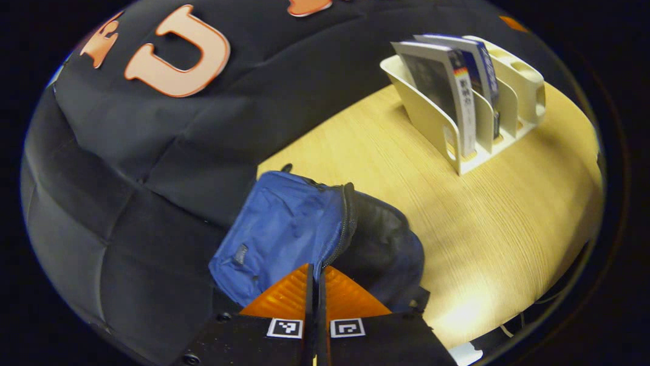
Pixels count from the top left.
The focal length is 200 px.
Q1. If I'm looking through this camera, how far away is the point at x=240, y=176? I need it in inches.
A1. 29.5 inches

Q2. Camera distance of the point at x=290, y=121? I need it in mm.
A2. 641 millimetres

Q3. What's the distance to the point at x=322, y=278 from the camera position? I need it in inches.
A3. 4.5 inches

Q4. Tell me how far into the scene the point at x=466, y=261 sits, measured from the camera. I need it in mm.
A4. 237 millimetres

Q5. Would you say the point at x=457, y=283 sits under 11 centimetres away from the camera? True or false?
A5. False

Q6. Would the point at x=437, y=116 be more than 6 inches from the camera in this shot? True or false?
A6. True

